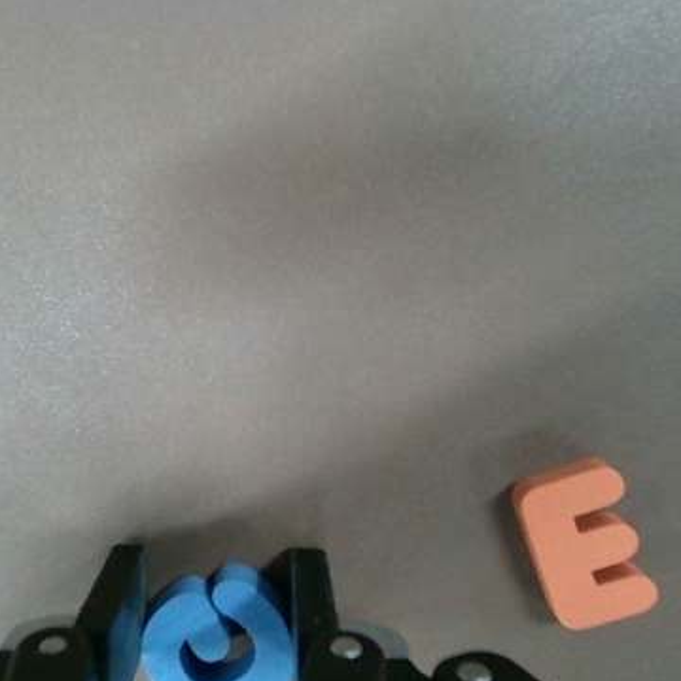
how far away is the orange letter at (583, 547) from the camera in this shot
14.6 centimeters
How much jaw opening does the orange letter at (583, 547) require?
2.0 centimeters
How much does the orange letter at (583, 547) measure along its longest side?
3.3 centimeters
